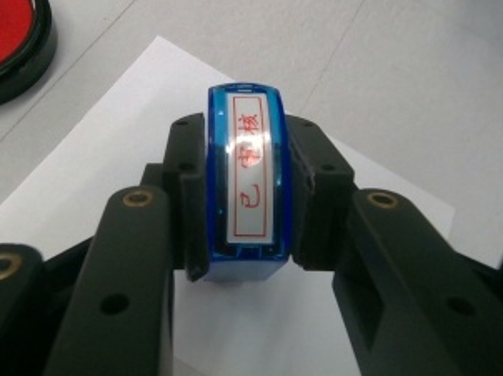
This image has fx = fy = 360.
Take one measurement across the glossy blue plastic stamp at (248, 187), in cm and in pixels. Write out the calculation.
Physical span ≈ 5.8 cm
Edge pixels: (247, 280), (250, 84)
Span in the image = sqrt((250 - 247)^2 + (280 - 84)^2) = 196 px
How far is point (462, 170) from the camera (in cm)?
16.0
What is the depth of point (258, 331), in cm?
12.3
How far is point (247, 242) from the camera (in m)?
0.094
